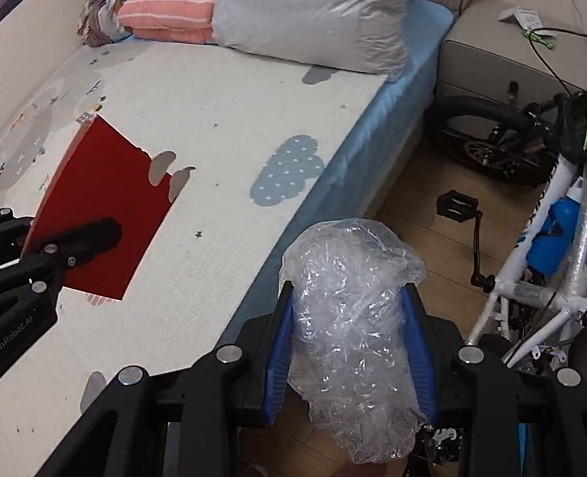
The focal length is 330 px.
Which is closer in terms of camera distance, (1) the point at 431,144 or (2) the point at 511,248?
(2) the point at 511,248

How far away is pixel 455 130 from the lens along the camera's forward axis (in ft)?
2.81

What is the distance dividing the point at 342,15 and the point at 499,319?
0.69 meters

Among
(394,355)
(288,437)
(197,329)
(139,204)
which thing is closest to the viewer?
(394,355)

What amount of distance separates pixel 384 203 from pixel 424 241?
180 millimetres

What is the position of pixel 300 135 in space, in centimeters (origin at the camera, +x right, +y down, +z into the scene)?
(1.0, -18.6, 59.0)

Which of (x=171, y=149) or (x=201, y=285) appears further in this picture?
(x=171, y=149)

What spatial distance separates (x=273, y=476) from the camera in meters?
0.76

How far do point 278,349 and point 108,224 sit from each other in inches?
4.89

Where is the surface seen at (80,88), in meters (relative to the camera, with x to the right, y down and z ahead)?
(-0.836, -0.526, 0.987)

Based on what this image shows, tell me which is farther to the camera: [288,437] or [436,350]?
[288,437]

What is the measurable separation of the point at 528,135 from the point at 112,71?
1.30 m

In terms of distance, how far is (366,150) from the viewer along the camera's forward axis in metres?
0.61

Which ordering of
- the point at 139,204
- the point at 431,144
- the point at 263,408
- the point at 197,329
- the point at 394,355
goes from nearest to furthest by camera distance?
the point at 263,408
the point at 394,355
the point at 139,204
the point at 197,329
the point at 431,144

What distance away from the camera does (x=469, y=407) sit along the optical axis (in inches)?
2.31

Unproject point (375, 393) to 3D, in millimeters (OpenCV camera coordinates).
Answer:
(28, 57, 111)

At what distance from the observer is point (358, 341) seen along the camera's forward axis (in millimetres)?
108

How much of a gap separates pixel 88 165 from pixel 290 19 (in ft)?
2.03

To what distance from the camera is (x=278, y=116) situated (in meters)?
0.63

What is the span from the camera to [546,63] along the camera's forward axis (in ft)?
1.87

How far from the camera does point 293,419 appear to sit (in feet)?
2.70

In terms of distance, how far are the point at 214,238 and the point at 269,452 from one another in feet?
2.13

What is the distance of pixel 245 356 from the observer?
80mm
